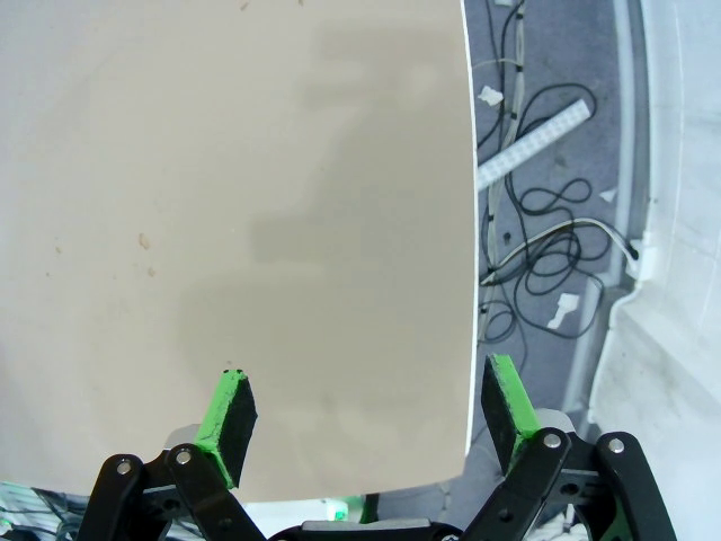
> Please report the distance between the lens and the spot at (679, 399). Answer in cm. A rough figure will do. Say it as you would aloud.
Ninety-five centimetres
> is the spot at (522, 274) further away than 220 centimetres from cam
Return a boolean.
False
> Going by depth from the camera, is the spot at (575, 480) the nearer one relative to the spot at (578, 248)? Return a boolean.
True
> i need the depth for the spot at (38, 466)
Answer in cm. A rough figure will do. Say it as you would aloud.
Thirty-four centimetres
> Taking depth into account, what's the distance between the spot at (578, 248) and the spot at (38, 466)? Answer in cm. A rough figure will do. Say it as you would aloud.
One hundred fifty-one centimetres
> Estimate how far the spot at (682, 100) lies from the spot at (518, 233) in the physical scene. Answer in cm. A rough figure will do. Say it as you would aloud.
Seventy centimetres
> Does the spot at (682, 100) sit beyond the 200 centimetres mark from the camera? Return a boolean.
False
